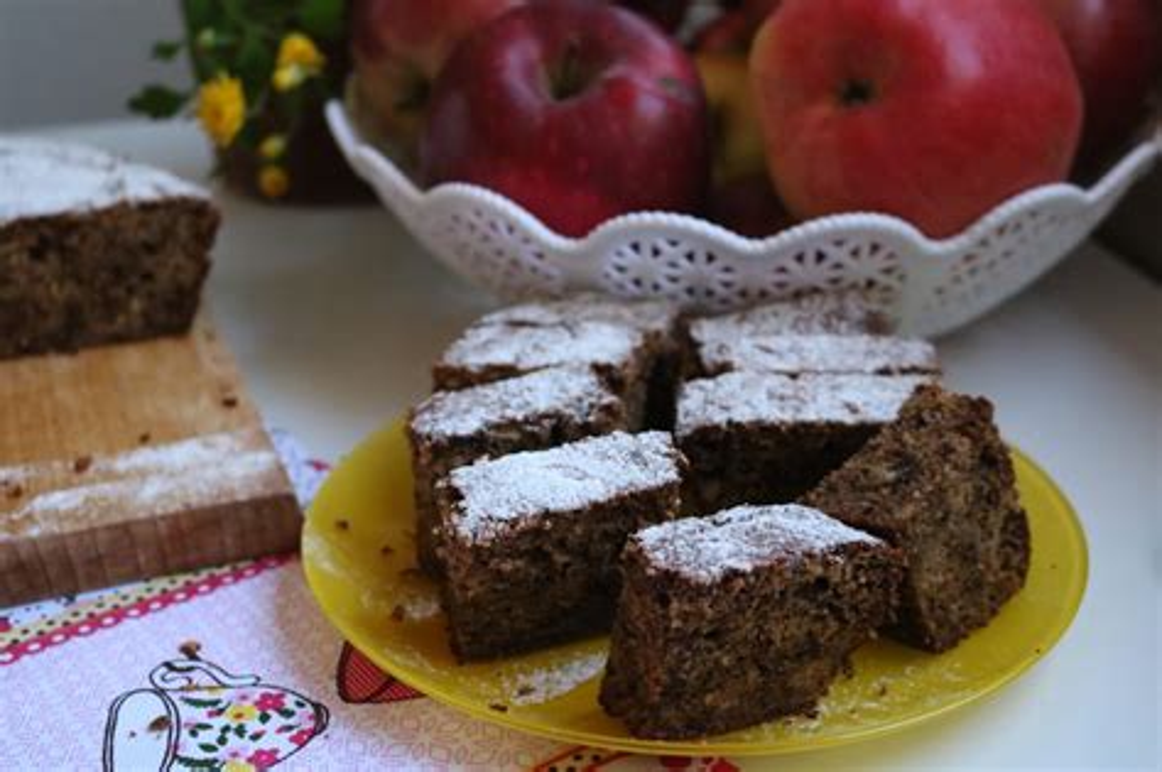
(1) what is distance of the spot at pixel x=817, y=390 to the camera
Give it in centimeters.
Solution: 62.3 cm
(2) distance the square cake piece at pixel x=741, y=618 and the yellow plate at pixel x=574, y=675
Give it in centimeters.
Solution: 5.5 cm
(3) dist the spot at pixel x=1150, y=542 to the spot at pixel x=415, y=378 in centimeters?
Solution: 25.5 cm
